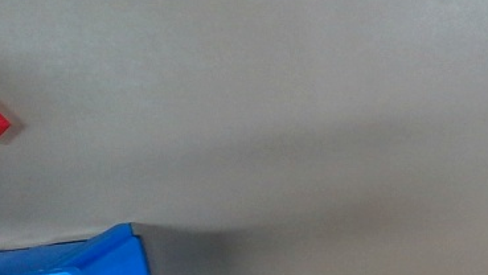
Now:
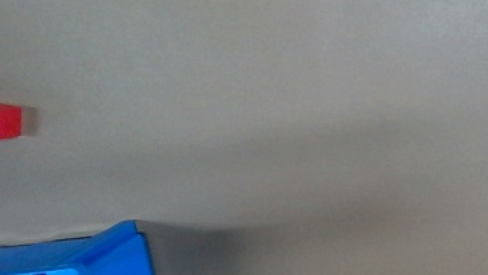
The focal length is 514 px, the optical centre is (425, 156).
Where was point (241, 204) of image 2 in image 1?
[236, 205]
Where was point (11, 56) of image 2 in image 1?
[4, 60]
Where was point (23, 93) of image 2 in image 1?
[16, 97]
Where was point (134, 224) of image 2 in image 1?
[129, 226]
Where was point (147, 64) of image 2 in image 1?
[140, 66]
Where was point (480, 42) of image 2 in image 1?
[473, 41]
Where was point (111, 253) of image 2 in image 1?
[107, 256]
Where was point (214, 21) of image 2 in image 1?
[207, 23]
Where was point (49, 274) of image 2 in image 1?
out of view
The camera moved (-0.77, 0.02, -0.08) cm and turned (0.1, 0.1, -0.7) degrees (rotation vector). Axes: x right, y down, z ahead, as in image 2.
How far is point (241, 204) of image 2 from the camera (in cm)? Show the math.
Match in image 1: (236, 205)
Lens distortion: small
With the camera's turn undone = (236, 205) rotated by (-0.1, -0.1, 0.7) degrees = (234, 204)
Parallax in x = 234 - 241 = -7 px, too small to triangulate
Depth ≈ 62.3 cm
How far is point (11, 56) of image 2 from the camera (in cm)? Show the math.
Match in image 1: (4, 60)
Lens distortion: too large to triangulate
Depth ≈ 58.9 cm
